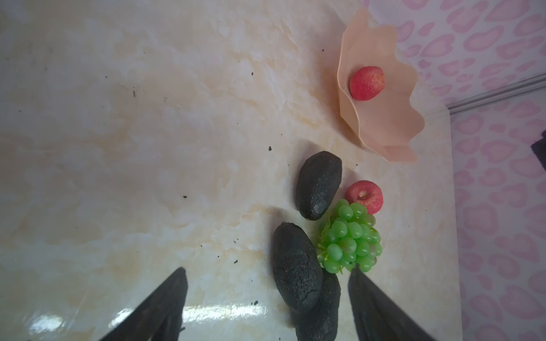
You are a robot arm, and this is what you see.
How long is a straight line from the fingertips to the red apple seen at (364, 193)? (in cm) Approximately 26.1 cm
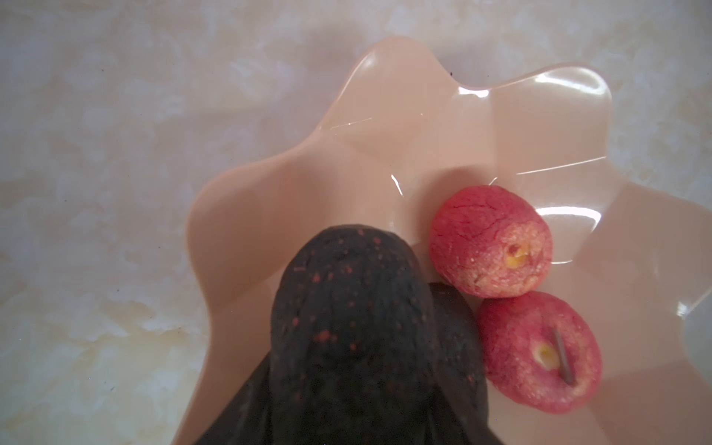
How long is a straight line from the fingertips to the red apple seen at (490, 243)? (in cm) Approximately 8.0 cm
